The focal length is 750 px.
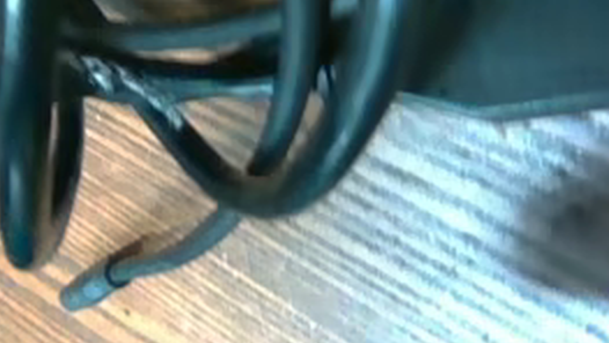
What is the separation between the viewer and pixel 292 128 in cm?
9.8

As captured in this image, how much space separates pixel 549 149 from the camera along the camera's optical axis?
9.8 cm

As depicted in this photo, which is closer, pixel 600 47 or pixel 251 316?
pixel 600 47

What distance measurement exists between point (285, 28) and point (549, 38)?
0.029 m

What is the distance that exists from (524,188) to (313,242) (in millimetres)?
40

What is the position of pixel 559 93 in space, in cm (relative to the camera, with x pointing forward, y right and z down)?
(9.0, 2.7, -0.9)

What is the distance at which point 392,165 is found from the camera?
0.113 m

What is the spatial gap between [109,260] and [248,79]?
0.083 metres

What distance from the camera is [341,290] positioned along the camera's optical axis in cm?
13.4

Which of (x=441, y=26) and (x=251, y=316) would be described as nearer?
(x=441, y=26)

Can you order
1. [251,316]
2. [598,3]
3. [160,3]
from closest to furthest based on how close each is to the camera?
[598,3], [160,3], [251,316]

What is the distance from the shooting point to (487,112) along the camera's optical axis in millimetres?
97

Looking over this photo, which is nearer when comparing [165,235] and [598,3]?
[598,3]

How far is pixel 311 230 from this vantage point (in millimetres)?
131

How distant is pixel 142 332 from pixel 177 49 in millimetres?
95

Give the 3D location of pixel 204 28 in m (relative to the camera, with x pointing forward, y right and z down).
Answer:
(0.109, -0.015, -0.021)

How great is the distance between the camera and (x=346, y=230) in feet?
0.413

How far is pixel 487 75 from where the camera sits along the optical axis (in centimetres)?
9.4

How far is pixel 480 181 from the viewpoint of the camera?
0.349 feet

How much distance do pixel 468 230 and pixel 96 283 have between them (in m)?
0.103

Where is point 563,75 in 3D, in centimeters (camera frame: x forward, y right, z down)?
(8.9, 2.8, -1.1)

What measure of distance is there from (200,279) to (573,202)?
81 millimetres

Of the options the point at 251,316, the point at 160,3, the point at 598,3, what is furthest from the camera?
the point at 251,316
